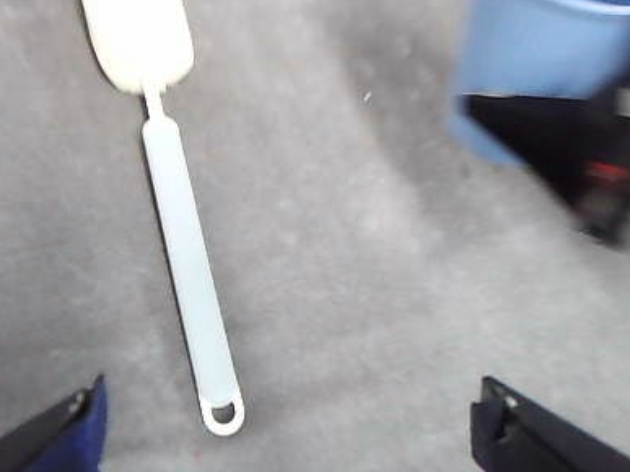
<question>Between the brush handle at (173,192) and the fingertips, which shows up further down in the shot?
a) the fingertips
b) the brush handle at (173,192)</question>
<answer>a) the fingertips</answer>
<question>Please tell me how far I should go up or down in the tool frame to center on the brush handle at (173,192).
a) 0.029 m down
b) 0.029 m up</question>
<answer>a) 0.029 m down</answer>
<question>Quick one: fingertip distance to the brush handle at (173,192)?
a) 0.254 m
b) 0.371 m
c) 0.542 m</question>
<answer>a) 0.254 m</answer>
